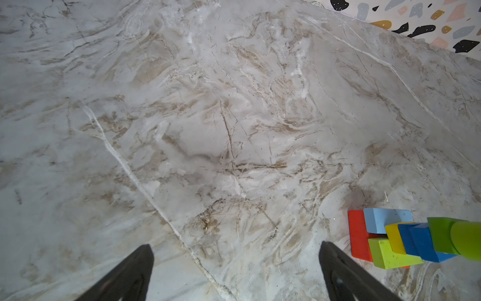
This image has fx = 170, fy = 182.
Should the TCP slide left or right to align with the yellow block at pixel (386, 259)?
[a] right [b] left
Answer:
[a] right
How far ahead of the fingertips, along the approach axis, is the yellow block at pixel (386, 259)?
[a] 3 cm [b] 14 cm [c] 7 cm
Answer:
[c] 7 cm
quick one: wrist camera frame, up or down for the fingers to point at the yellow block at pixel (386, 259)
[a] down [b] up
Answer:
[a] down
